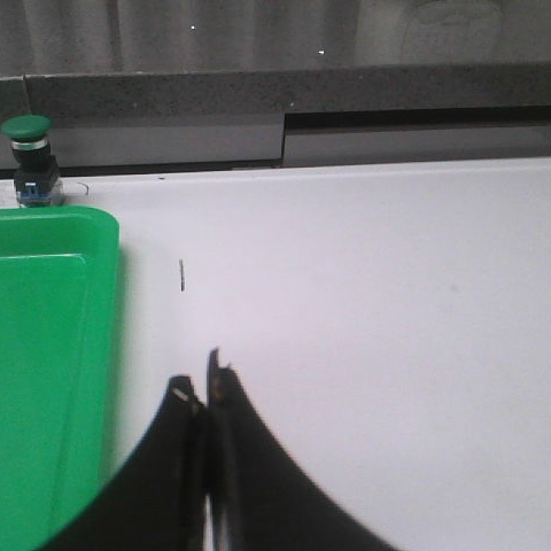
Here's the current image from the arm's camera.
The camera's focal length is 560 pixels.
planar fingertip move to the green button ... 13 centimeters left, then 2 centimeters up
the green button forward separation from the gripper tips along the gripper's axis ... 35 centimeters
